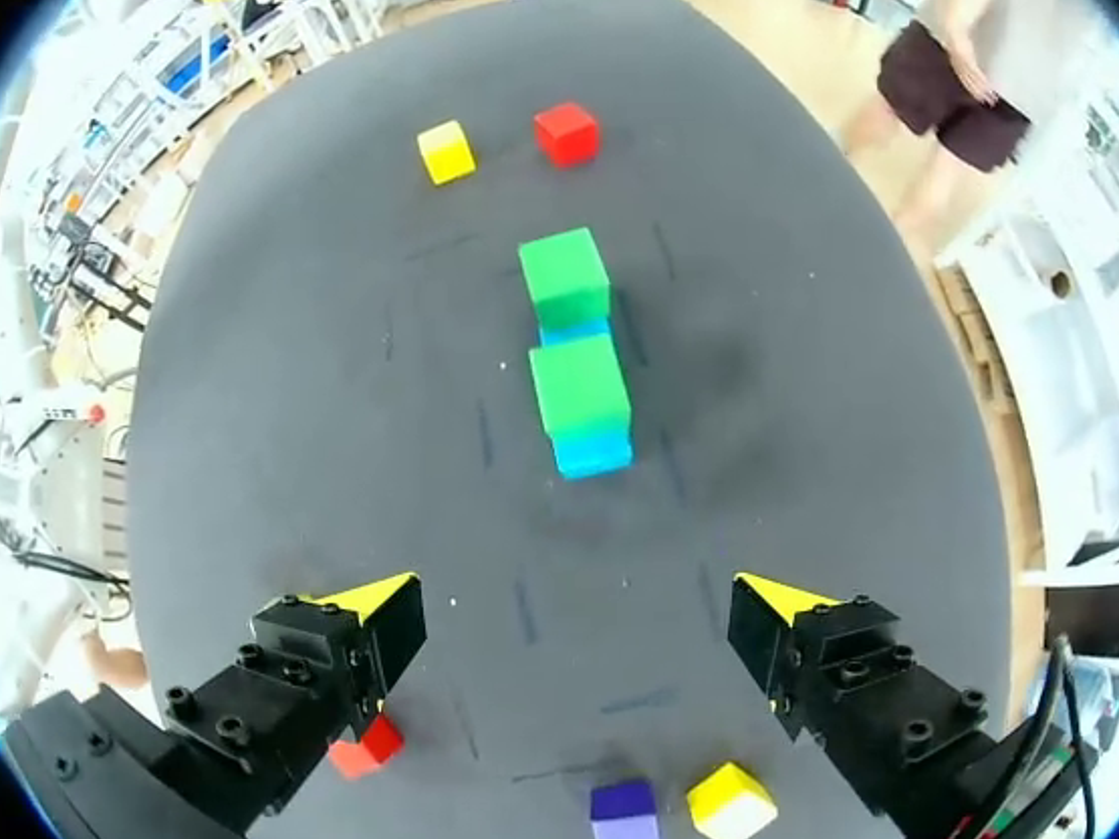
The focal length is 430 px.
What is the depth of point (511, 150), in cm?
25.4
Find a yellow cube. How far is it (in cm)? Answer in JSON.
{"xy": [446, 152], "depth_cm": 22.6}
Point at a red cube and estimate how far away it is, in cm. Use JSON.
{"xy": [567, 132], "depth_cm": 21.9}
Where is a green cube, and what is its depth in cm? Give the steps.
Pixel: (563, 265)
Edge pixels: (528, 291), (604, 269)
Apparent span = sqrt((604 - 528)^2 + (291 - 269)^2) = 79 px
Physical span: about 3.0 cm
Depth = focal length * physical span / apparent span = 430 * 3.0 / 79 = 16.3 cm
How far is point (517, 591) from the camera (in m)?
0.186
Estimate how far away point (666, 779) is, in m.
0.159
